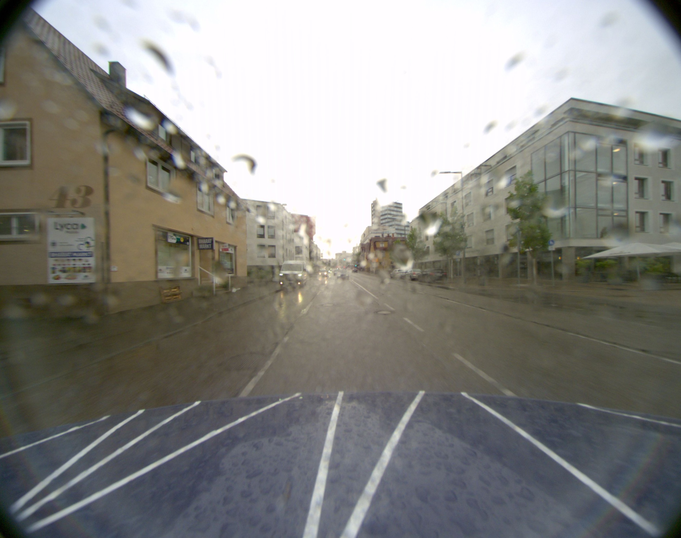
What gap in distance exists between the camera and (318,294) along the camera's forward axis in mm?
15794

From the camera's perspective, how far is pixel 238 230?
19.4 metres

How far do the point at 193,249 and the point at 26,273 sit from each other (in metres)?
5.81

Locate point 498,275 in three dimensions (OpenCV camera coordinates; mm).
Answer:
(19276, 450, 29475)

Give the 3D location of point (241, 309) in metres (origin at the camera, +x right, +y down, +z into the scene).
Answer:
(-4.64, 1.73, 11.02)

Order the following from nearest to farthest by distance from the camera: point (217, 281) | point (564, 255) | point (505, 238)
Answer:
1. point (217, 281)
2. point (564, 255)
3. point (505, 238)

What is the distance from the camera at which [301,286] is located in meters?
21.1

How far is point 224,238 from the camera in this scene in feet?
55.3

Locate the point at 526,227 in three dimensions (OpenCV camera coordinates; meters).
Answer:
(14.10, -3.34, 18.23)

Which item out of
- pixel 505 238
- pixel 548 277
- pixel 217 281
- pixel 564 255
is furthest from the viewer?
pixel 505 238

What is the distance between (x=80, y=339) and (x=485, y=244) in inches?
1385

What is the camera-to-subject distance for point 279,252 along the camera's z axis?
35175 mm

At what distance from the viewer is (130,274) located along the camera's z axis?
9238 mm

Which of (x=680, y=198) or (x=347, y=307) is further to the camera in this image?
(x=680, y=198)

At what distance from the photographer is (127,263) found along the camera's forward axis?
9107 mm

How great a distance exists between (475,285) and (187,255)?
68.7 ft

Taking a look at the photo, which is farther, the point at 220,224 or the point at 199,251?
the point at 220,224

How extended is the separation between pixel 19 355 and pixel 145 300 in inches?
195

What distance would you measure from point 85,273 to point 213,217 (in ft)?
27.0

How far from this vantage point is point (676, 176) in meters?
22.5

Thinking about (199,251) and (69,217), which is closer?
(69,217)

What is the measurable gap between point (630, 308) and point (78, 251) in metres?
20.2

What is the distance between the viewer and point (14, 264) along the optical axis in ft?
26.3
